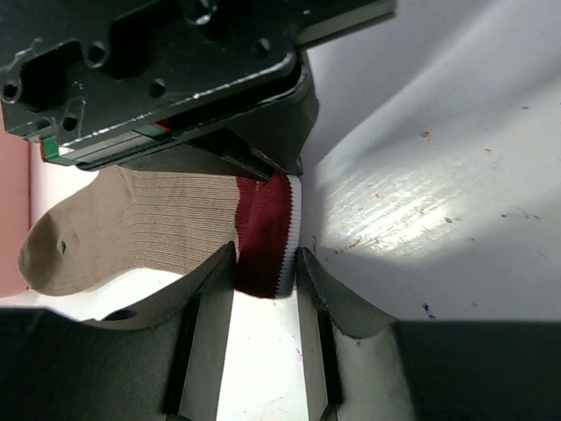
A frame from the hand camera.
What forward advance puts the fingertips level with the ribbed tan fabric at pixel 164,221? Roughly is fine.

Roughly 0.05 meters.

